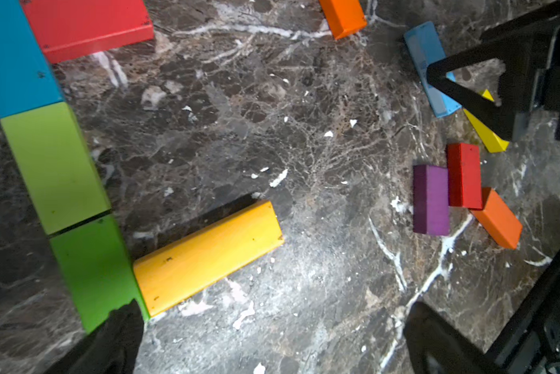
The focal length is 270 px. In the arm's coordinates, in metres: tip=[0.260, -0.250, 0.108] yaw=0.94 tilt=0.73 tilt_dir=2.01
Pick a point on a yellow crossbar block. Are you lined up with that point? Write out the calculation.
Yellow crossbar block: at (185, 266)
Spot straight below the gripper: (219, 268)
Gap right in the image ≈ -0.020 m
Gap up in the image ≈ 0.002 m
Image right, in the arm's axes = (cos(yaw), sin(yaw)) = (cos(0.94), sin(0.94)) = (0.590, 0.808)
Image up, in the arm's axes = (-sin(yaw), cos(yaw)) = (-0.808, 0.590)
Move = gap right * image right + gap up * image up = -0.020 * (0.590, 0.808) + 0.002 * (-0.808, 0.590) = (-0.013, -0.015) m
Target = tip + move = (0.260, -0.250) + (-0.013, -0.015) = (0.247, -0.265) m
Distance to move = sqrt((-0.013)^2 + (-0.015)^2) = 0.01985 m
Lined up (within 0.02 m)? 0.01985 < 0.02, so yes
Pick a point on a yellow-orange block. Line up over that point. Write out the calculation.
Yellow-orange block: at (337, 1)
Spot straight below the gripper: (219, 268)
Gap right in the image ≈ 0.094 m
Gap up in the image ≈ 0.194 m
Image right, in the arm's axes = (cos(yaw), sin(yaw)) = (cos(0.94), sin(0.94)) = (0.590, 0.808)
Image up, in the arm's axes = (-sin(yaw), cos(yaw)) = (-0.808, 0.590)
Move = gap right * image right + gap up * image up = 0.094 * (0.590, 0.808) + 0.194 * (-0.808, 0.590) = (-0.101, 0.190) m
Target = tip + move = (0.260, -0.250) + (-0.101, 0.190) = (0.159, -0.060) m
Distance to move = sqrt((-0.101)^2 + 0.190^2) = 0.215 m
Lined up to begin with (within 0.02 m)? 0.215 >= 0.02, so no
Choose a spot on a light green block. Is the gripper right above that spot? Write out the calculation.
Light green block: at (44, 134)
Spot straight below the gripper: (219, 268)
Gap right in the image ≈ -0.094 m
Gap up in the image ≈ 0.071 m
Image right, in the arm's axes = (cos(yaw), sin(yaw)) = (cos(0.94), sin(0.94)) = (0.590, 0.808)
Image up, in the arm's axes = (-sin(yaw), cos(yaw)) = (-0.808, 0.590)
Move = gap right * image right + gap up * image up = -0.094 * (0.590, 0.808) + 0.071 * (-0.808, 0.590) = (-0.113, -0.034) m
Target = tip + move = (0.260, -0.250) + (-0.113, -0.034) = (0.147, -0.284) m
Distance to move = sqrt((-0.113)^2 + (-0.034)^2) = 0.118 m
Lined up (within 0.02 m)? 0.118 >= 0.02, so no
